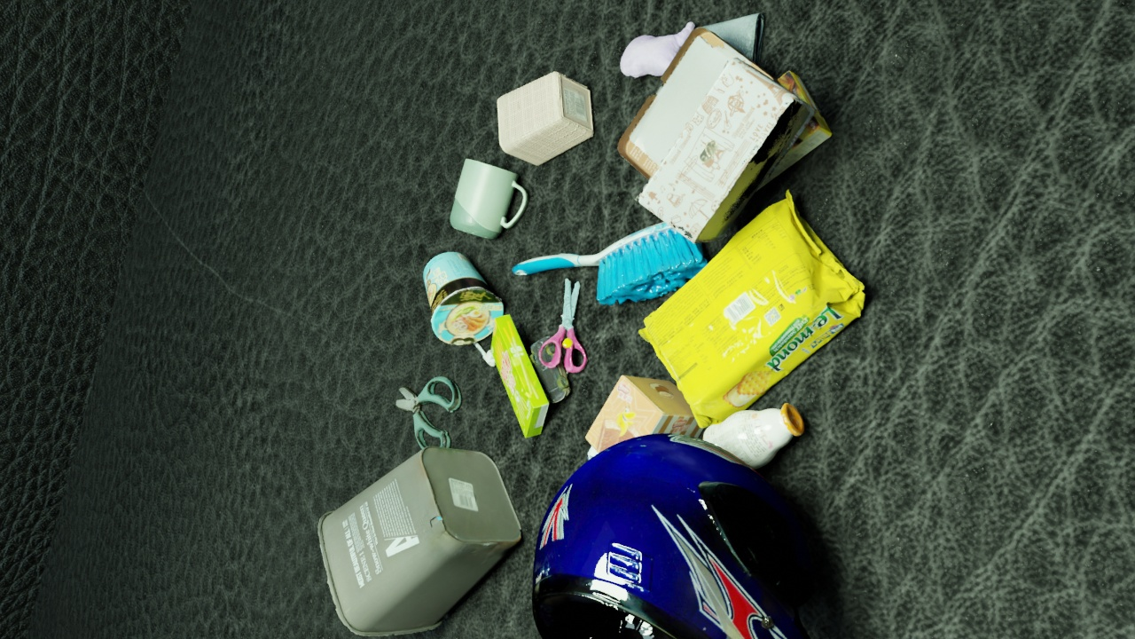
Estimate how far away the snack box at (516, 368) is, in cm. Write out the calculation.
Edges: (495, 319), (541, 431)
True span across the view ≈ 17.1 cm
Span in the image = √((541 − 495)² + (431 − 319)²) = 121 px
Focal length ≈ 810 px
Distance from the camera = focal length × true span ÷ span in the image = 810 × 17.1 ÷ 121 = 114.5 cm
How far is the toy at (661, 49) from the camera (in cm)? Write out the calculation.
Edges: (621, 72), (693, 23)
True span across the view ≈ 11.4 cm
Span in the image = √((693 − 621)² + (72 − 23)²) = 87 px
Distance from the camera = focal length × true span ÷ span in the image = 810 × 11.4 ÷ 87 = 106.1 cm
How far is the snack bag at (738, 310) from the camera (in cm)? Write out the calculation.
Edges: (672, 379), (830, 250)
True span across the view ≈ 22.5 cm
Span in the image = √((830 − 672)² + (379 − 250)²) = 204 px
Distance from the camera = focal length × true span ÷ span in the image = 810 × 22.5 ÷ 204 = 89.3 cm
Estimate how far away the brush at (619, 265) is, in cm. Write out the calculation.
Edges: (517, 275), (676, 231)
True span across the view ≈ 21.5 cm
Span in the image = √((676 − 517)² + (275 − 231)²) = 165 px
Distance from the camera = focal length × true span ÷ span in the image = 810 × 21.5 ÷ 165 = 105.5 cm
